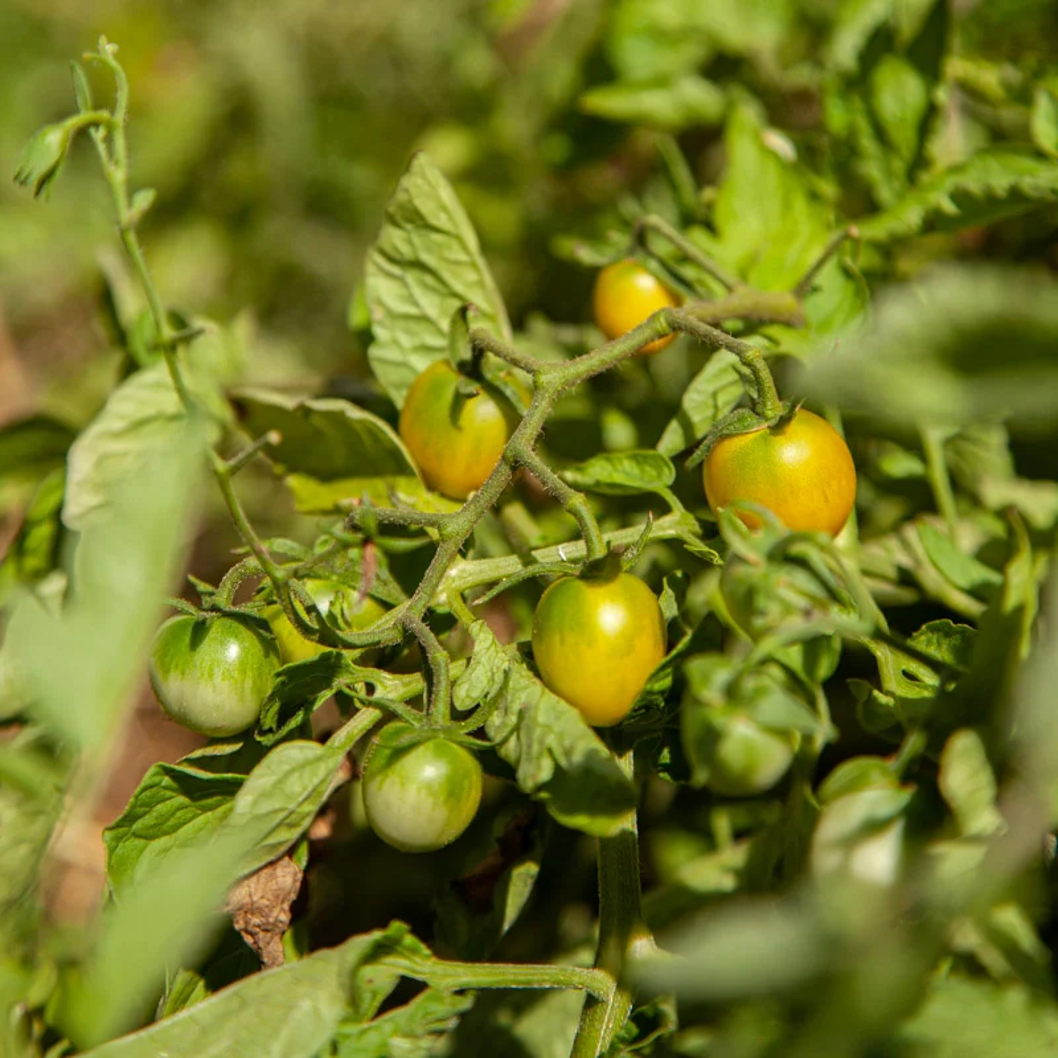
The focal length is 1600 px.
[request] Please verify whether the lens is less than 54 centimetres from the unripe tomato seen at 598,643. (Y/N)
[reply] Y
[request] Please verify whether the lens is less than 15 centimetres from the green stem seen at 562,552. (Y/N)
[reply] N
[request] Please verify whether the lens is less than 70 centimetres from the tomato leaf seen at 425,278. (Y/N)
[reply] Y
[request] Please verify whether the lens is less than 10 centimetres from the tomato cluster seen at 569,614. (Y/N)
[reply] N
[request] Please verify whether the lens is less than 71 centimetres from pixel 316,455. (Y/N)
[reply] Y
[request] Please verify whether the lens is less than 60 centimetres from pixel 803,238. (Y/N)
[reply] Y
